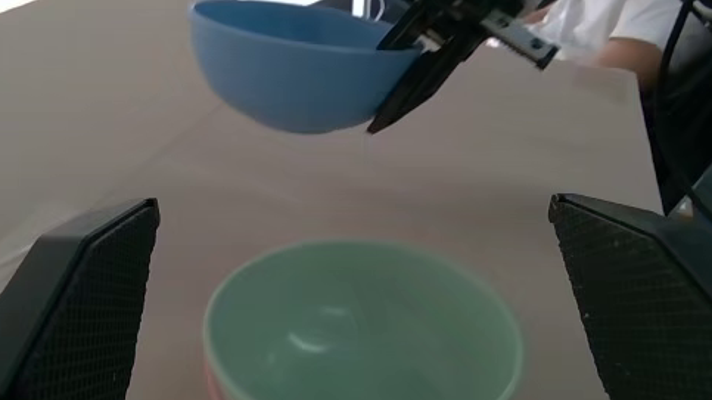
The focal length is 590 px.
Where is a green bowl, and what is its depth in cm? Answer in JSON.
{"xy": [363, 357], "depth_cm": 30.4}
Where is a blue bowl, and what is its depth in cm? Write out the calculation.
Location: (304, 95)
Opposite edges: (198, 58), (399, 79)
Span in the image = √((399 - 198)² + (79 - 58)²) = 202 px
Real span ≈ 11.1 cm
Distance from the camera = focal length · real span / span in the image = 590 · 11.1 / 202 = 32.4 cm
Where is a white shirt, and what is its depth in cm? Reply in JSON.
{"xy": [599, 11], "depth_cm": 93.8}
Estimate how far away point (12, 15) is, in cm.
76.2
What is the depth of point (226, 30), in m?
0.298
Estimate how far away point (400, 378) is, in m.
0.290
